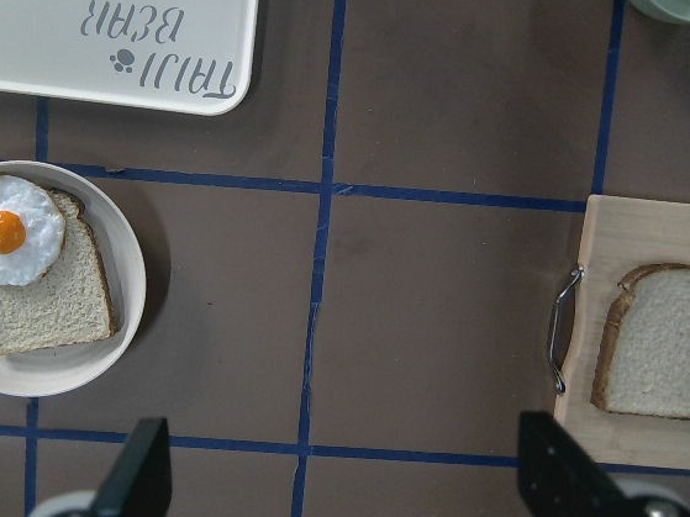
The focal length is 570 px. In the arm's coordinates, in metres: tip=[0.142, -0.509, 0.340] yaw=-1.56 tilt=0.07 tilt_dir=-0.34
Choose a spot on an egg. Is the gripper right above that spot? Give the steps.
Egg: pixel (5, 220)
Spot straight below the gripper: (303, 269)
Gap right in the picture ≈ -0.237 m
Gap up in the picture ≈ 0.050 m
Picture right, in the arm's axes = (cos(yaw), sin(yaw)) = (cos(-1.56), sin(-1.56)) = (0.011, -1.000)
Picture up, in the arm's axes = (-sin(yaw), cos(yaw)) = (1.000, 0.011)
Move = gap right * picture right + gap up * picture up = -0.237 * (0.011, -1.000) + 0.050 * (1.000, 0.011) = (0.047, 0.238) m
New position = tip + move = (0.142, -0.509) + (0.047, 0.238) = (0.189, -0.271) m
Distance to move = sqrt(0.047^2 + 0.238^2) = 0.243 m
Lined up (within 0.02 m)? 0.243 >= 0.02, so no
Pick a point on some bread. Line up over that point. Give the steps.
Bread: pixel (642, 378)
Spot straight below the gripper: (303, 269)
Gap right in the picture ≈ 0.289 m
Gap up in the picture ≈ -0.098 m
Picture right, in the arm's axes = (cos(yaw), sin(yaw)) = (cos(-1.56), sin(-1.56)) = (0.011, -1.000)
Picture up, in the arm's axes = (-sin(yaw), cos(yaw)) = (1.000, 0.011)
Move = gap right * picture right + gap up * picture up = 0.289 * (0.011, -1.000) + (-0.098) * (1.000, 0.011) = (-0.095, -0.290) m
New position = tip + move = (0.142, -0.509) + (-0.095, -0.290) = (0.047, -0.799) m
Distance to move = sqrt((-0.095)^2 + (-0.290)^2) = 0.305 m
Lined up to begin with (within 0.02 m)? 0.305 >= 0.02, so no
